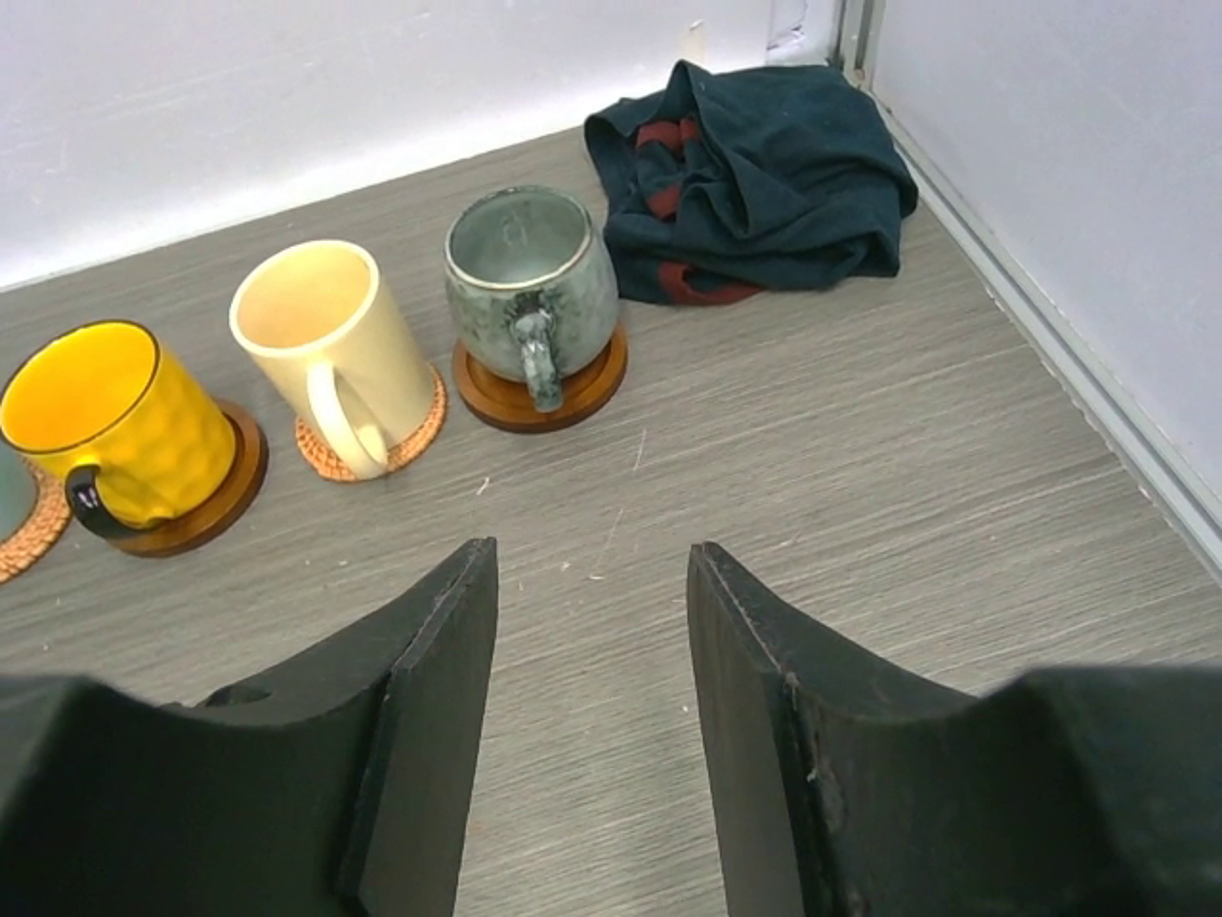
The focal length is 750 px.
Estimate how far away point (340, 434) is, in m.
0.369
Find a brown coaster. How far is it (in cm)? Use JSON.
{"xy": [503, 402], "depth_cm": 44.7}
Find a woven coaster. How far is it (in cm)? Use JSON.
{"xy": [41, 530], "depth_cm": 45.0}
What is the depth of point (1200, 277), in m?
0.371
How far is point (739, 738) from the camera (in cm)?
9.3
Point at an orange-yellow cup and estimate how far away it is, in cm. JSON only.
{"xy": [146, 438], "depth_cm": 38.4}
